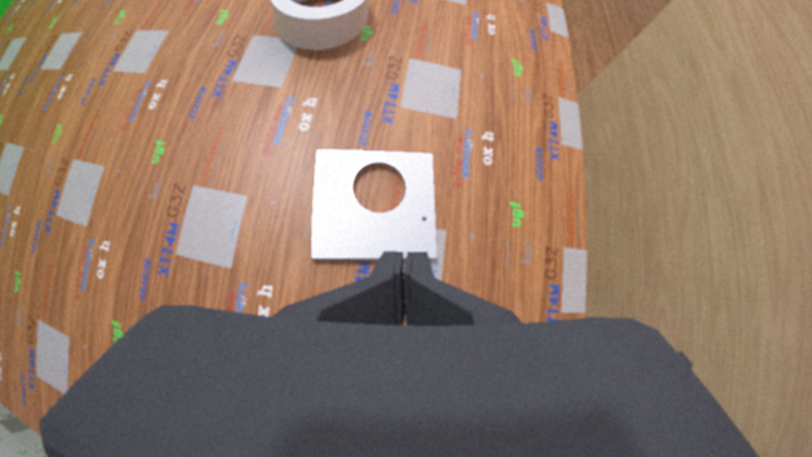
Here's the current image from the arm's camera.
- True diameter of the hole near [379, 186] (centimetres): 4.8 centimetres
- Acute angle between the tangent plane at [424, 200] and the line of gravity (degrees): 90°
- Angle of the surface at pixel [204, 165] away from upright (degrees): 90°
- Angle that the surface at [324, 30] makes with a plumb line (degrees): 0°
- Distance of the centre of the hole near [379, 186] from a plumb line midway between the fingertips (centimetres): 9.3 centimetres
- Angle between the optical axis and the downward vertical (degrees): 15°
